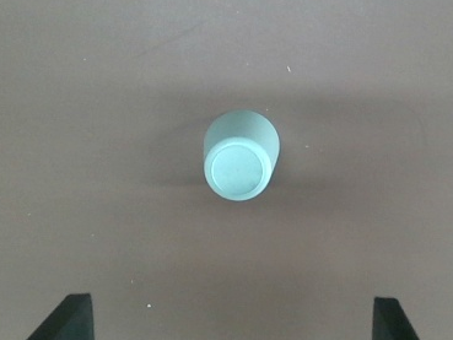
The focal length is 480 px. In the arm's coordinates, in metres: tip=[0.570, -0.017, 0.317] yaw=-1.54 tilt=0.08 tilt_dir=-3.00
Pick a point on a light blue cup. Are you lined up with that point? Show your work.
Light blue cup: pixel (240, 140)
Going straight down, the gripper lands at: (250, 153)
Error right in the image: about -0.009 m
Error up in the image: about 0.010 m
Image right, in the arm's axes = (cos(yaw), sin(yaw)) = (cos(-1.54), sin(-1.54)) = (0.031, -1.000)
Image up, in the arm's axes = (-sin(yaw), cos(yaw)) = (1.000, 0.031)
Move = error right * image right + error up * image up = -0.009 * (0.031, -1.000) + 0.010 * (1.000, 0.031) = (0.010, 0.009) m
Goal = tip + move = (0.570, -0.017) + (0.010, 0.009) = (0.580, -0.008) m
Length of the move = sqrt(0.010^2 + 0.009^2) = 0.013 m
Lined up (within 0.02 m)? 0.013 < 0.02, so yes
